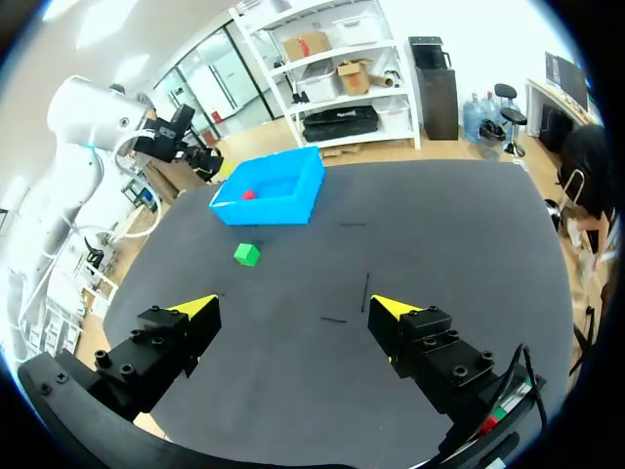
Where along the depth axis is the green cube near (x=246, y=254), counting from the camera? 355 mm
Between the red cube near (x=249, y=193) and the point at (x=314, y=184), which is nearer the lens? the point at (x=314, y=184)
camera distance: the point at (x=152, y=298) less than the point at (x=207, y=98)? yes
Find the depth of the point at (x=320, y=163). 433 mm
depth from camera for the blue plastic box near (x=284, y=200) 342 mm
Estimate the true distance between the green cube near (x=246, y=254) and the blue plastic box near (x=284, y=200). 116 mm
